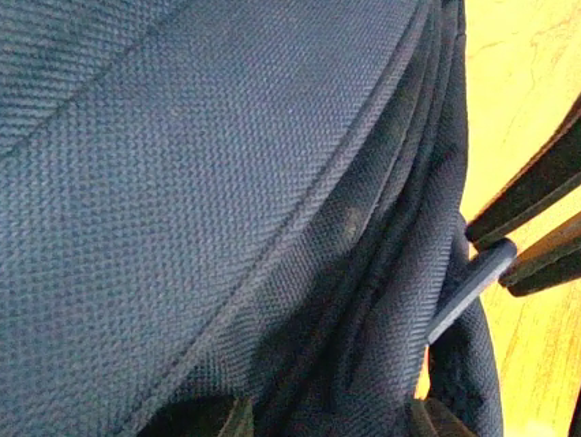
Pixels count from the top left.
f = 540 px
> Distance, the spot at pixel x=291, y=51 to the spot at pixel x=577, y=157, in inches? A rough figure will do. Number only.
2
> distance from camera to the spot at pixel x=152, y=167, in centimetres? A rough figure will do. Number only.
7
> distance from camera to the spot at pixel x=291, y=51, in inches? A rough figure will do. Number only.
4
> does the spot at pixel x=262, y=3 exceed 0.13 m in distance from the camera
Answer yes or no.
No
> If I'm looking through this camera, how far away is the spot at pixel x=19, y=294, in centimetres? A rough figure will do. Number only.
6
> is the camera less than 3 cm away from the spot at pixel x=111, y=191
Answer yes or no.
No
